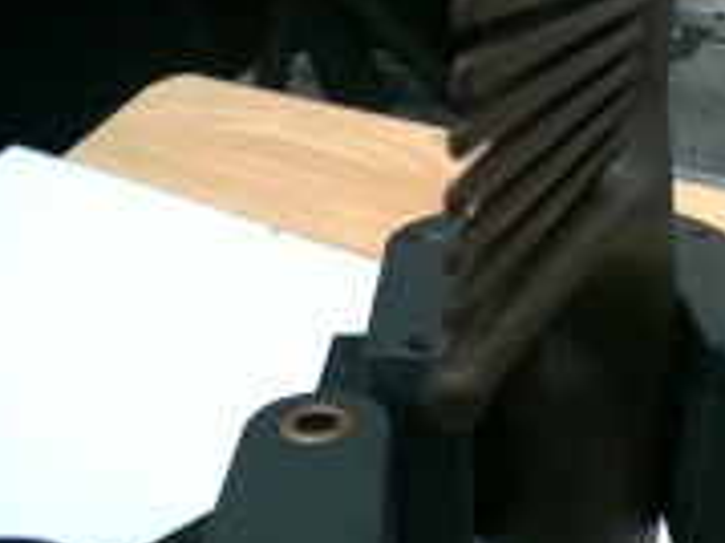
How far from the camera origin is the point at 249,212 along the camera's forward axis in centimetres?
43.2

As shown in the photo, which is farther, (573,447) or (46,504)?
(46,504)

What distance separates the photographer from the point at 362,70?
1499mm

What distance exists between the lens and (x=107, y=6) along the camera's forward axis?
1.174 m

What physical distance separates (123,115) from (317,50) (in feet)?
3.186

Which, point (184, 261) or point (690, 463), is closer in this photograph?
point (690, 463)

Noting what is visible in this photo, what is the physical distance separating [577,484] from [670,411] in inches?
0.49

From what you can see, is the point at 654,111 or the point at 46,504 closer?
the point at 654,111

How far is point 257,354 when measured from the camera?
33.6 centimetres

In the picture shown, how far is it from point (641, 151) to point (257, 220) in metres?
0.351

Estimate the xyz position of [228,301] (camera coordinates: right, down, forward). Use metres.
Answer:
(-0.051, 0.013, 0.361)

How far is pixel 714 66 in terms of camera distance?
1.468 meters

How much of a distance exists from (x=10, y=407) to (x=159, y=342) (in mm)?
61

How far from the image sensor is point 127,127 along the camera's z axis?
1.712ft

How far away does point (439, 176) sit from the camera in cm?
40.9

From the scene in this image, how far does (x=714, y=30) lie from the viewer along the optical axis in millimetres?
1540

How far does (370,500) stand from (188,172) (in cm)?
41.9

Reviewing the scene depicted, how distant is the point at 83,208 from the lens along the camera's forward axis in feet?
1.440

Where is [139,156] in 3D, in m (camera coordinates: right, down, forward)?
(-0.117, -0.061, 0.497)

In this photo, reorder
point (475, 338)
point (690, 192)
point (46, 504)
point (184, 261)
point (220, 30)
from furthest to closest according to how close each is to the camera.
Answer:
point (220, 30)
point (184, 261)
point (690, 192)
point (46, 504)
point (475, 338)

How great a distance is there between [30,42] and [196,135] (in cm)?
69.5

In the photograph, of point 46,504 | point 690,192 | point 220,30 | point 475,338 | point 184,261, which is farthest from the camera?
point 220,30

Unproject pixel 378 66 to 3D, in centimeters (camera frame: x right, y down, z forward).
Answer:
(3.6, -36.4, 160.2)
